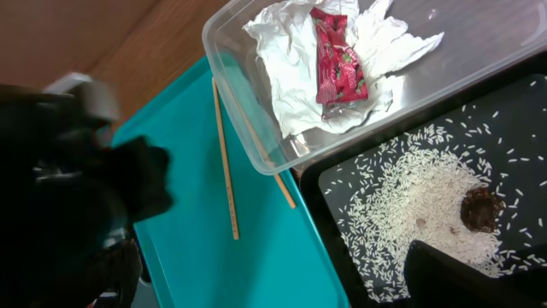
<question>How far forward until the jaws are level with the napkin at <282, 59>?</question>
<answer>298 mm</answer>
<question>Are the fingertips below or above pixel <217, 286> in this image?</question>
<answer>above</answer>
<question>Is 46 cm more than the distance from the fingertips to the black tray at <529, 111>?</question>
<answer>yes</answer>
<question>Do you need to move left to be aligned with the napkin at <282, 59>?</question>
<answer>no</answer>
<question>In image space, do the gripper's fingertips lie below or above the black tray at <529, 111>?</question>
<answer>below</answer>
